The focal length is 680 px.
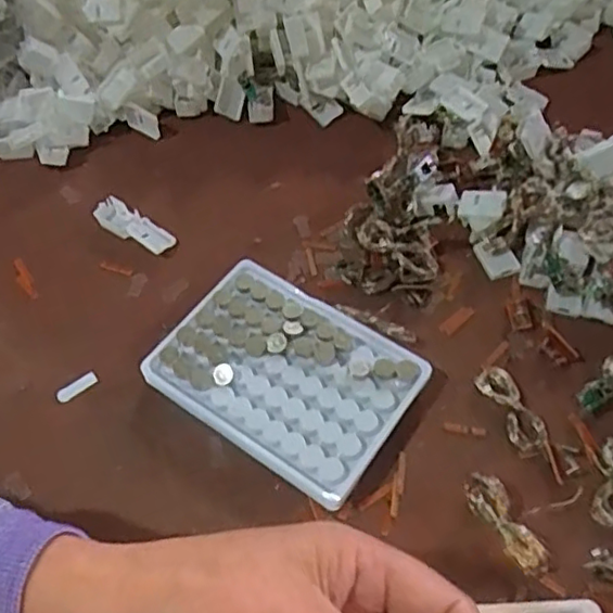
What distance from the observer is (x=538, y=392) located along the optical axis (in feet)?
1.25

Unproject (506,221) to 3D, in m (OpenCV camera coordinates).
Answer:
(0.122, -0.051, 0.423)

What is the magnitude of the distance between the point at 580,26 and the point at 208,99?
0.29 metres

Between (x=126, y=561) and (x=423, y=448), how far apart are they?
17.9 cm

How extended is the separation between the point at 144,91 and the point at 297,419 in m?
0.28

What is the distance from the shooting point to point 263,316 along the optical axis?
0.38 meters

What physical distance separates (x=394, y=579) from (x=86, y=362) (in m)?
0.23

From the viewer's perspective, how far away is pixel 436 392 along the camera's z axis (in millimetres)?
374

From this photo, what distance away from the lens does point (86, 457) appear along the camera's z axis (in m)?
0.35

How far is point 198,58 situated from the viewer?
0.50 metres

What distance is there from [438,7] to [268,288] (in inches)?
10.52

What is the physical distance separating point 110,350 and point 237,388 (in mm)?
86

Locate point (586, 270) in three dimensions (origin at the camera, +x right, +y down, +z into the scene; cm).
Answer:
(16.5, -2.1, 41.1)

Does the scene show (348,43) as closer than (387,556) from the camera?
No

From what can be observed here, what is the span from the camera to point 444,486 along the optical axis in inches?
13.55

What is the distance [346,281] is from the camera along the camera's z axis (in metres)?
0.42

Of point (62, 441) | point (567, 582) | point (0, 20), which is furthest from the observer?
point (0, 20)

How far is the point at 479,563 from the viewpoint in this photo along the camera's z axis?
0.33 meters

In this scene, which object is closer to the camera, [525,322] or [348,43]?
[525,322]

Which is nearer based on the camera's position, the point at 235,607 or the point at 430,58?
the point at 235,607

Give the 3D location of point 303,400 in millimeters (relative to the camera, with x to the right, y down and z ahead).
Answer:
(-2, 50, 357)

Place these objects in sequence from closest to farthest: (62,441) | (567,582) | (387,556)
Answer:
(387,556), (567,582), (62,441)

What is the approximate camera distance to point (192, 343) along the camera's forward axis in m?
0.38
